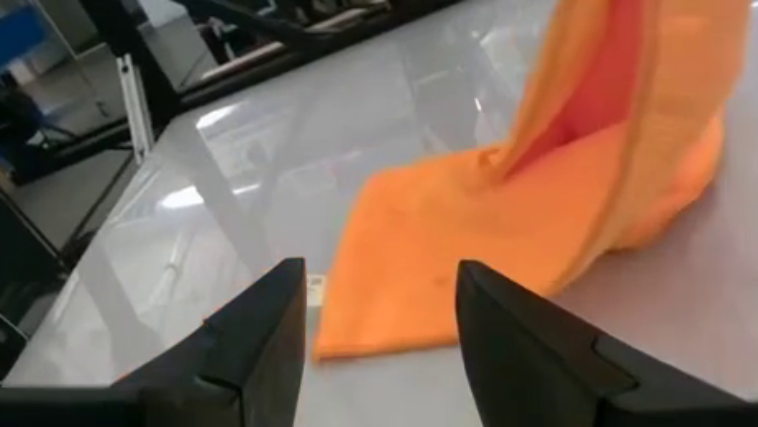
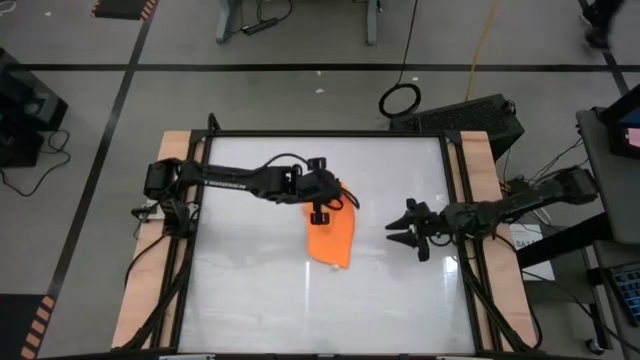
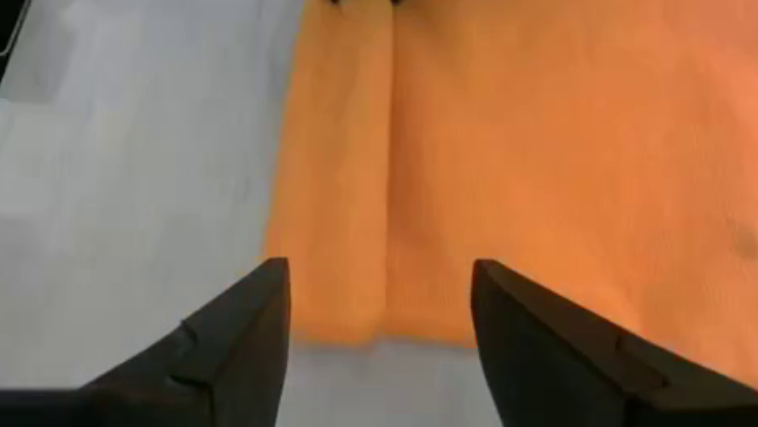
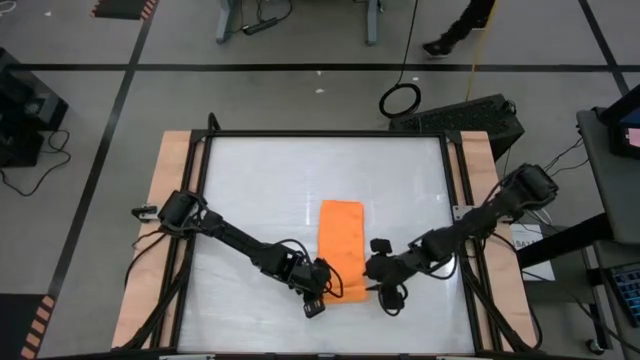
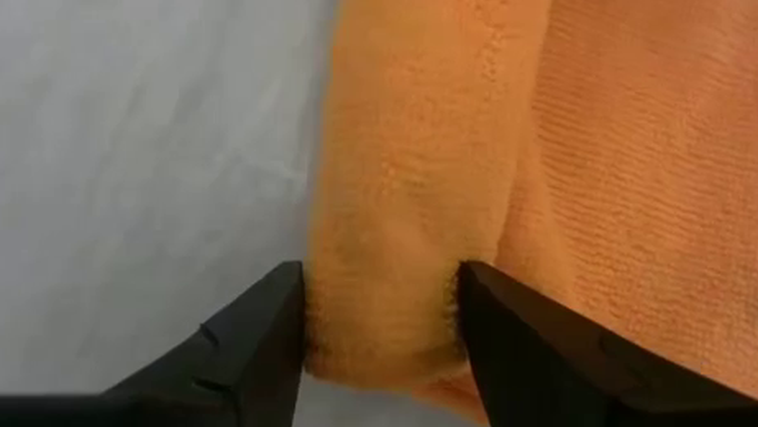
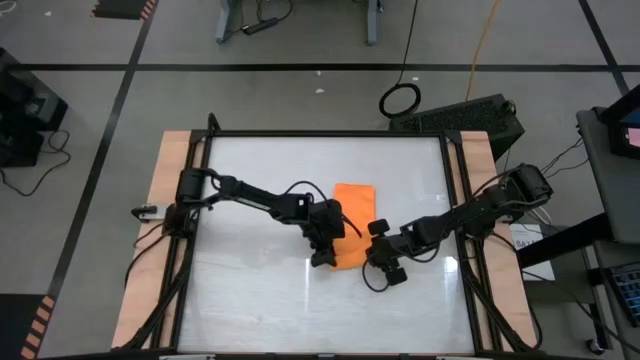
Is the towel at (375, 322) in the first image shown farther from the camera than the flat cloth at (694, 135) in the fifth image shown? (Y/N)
Y.
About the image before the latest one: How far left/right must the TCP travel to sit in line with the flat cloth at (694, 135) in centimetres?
7.7 centimeters right.
